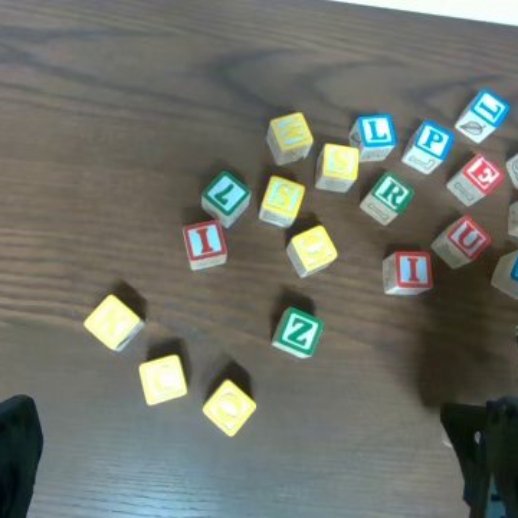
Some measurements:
[request] What's the left-right separation from the fingertips to the block located at x=484, y=114?
A) left 20.6 centimetres
B) right 20.6 centimetres
[reply] B) right 20.6 centimetres
[request] Compute the distance from the fingertips to the yellow wooden cube located at x=229, y=409.
A) 67.0 centimetres
B) 41.7 centimetres
C) 26.0 centimetres
[reply] C) 26.0 centimetres
[request] Along the tool's pointing axis, how far past the tip is the block located at x=484, y=114?
A) 18.0 centimetres
B) 158.9 centimetres
C) 37.2 centimetres
D) 76.8 centimetres
[reply] C) 37.2 centimetres
